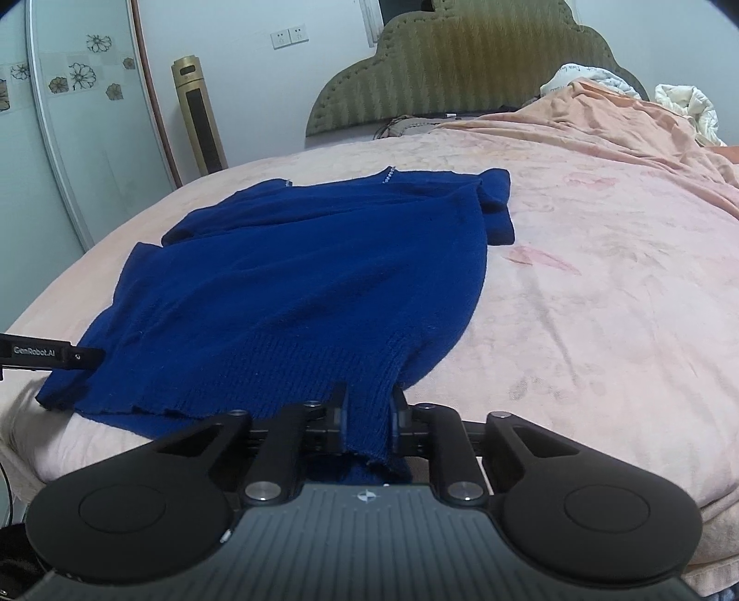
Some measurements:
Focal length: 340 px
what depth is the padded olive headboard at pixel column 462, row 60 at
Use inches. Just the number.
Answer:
50.1
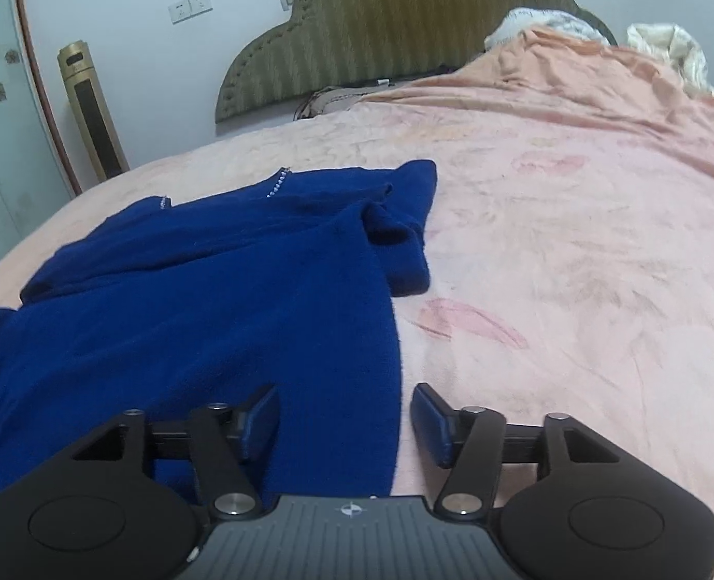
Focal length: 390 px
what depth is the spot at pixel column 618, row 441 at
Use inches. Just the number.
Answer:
4.5
